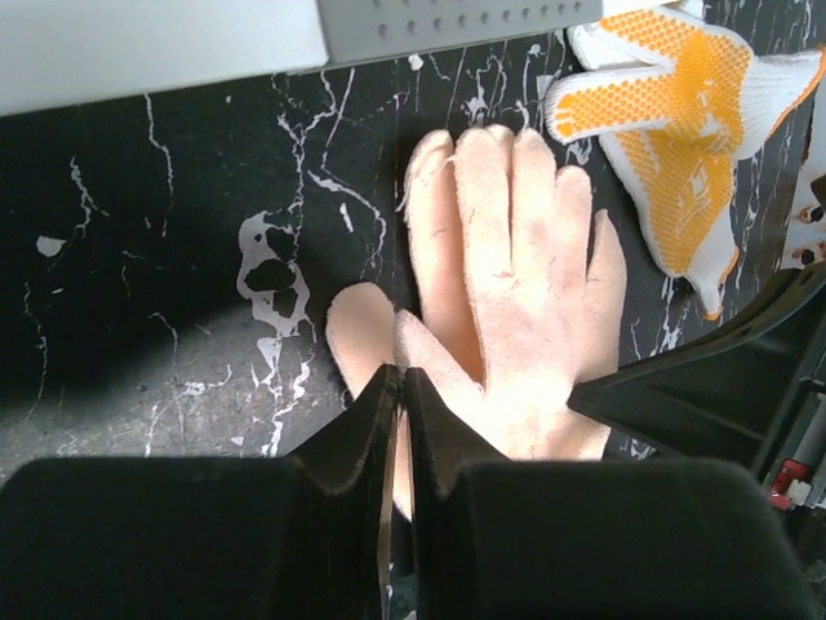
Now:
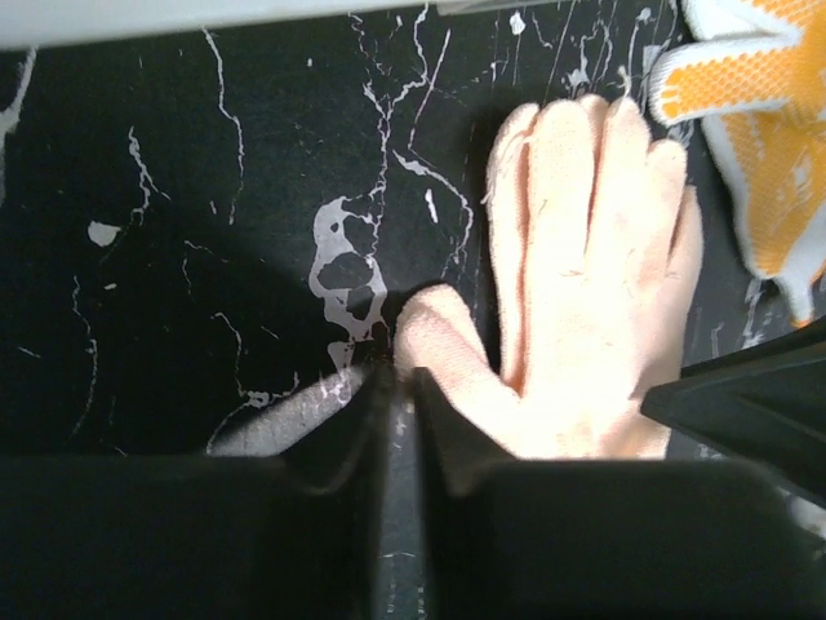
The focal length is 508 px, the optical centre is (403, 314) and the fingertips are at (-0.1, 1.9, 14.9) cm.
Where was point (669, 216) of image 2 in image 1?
[582, 229]
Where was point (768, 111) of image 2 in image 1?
[655, 129]
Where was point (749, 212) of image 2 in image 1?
[652, 217]
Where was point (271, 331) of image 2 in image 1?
[204, 328]
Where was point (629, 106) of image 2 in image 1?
[532, 135]
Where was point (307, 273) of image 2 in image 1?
[235, 277]
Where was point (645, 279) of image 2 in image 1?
[569, 285]
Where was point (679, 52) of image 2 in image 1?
[569, 80]
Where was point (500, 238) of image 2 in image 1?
[418, 243]
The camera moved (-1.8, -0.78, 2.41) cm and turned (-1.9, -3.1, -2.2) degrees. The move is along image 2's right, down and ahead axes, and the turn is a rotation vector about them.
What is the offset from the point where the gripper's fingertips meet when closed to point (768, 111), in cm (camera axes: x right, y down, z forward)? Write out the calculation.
Match in image 1: (655, 129)
Lens distortion: small
Without the rotation = (655, 129) rotated by (1.9, 3.1, 2.2) degrees = (701, 115)
Disparity in x = 701 - 768 = -67 px
Pixels from centre = 701 - 403 = 298 px
Depth = (focal length * move right - pixels from centre * move ahead) / disparity = (508 * (-1.8) - 298 * 2.41) / (-67) = (-914.4 - 718.18) / (-67) = -1632.58 / (-67) = 24.4 cm
Right of the camera ≈ 17.9 cm
Down from the camera ≈ -9.9 cm
From the fingertips = (right, down, depth) - fingertips = (17.9, -9.9, 24.4) - (-0.1, 1.9, 14.9) = (18.0, -11.8, 9.5) cm
Would the fingertips close on that exact spot? no
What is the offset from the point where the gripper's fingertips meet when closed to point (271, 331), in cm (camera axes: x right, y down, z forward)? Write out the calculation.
Match in image 1: (204, 328)
Lens distortion: small
Without the rotation = (204, 328) rotated by (1.9, 3.1, 2.2) degrees = (235, 304)
Disparity in x = 235 - 271 = -36 px
Pixels from centre = 235 - 403 = -168 px
Depth = (focal length * move right - pixels from centre * move ahead) / disparity = (508 * (-1.8) - (-168) * 2.41) / (-36) = (-914.4 - (-404.88)) / (-36) = -509.52 / (-36) = 14.2 cm
Right of the camera = (x - centre x) * depth / focal length = (271 - 403) * 14.2 / 508 = -3.7 cm
Down from the camera = (y - centre y) * depth / focal length = (331 - 314) * 14.2 / 508 = 0.5 cm
From the fingertips = (right, down, depth) - fingertips = (-3.7, 0.5, 14.2) - (-0.1, 1.9, 14.9) = (-3.6, -1.4, -0.7) cm
Would the fingertips close on that exact spot? maybe
